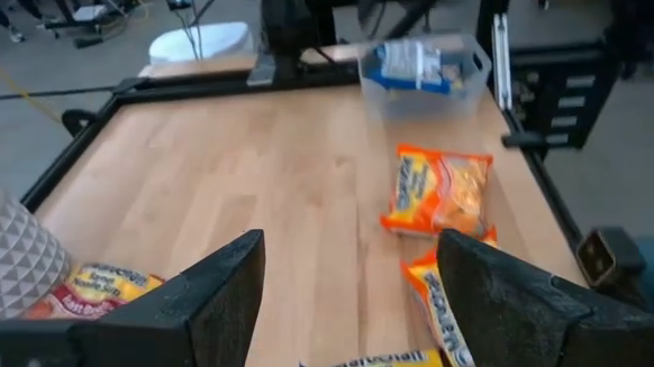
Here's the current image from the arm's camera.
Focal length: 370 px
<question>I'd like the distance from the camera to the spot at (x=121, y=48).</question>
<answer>It's about 3315 mm away.</answer>
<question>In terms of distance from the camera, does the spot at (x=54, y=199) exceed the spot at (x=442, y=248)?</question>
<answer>yes</answer>
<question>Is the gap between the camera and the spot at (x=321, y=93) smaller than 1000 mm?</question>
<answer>yes</answer>
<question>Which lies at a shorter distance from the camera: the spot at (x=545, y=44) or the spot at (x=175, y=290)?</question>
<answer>The spot at (x=175, y=290) is the nearer one.</answer>
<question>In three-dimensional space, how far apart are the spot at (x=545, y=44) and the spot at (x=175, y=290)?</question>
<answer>Roughly 817 mm in a straight line.</answer>
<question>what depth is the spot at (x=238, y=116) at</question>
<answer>The camera is 669 mm from the spot at (x=238, y=116).</answer>
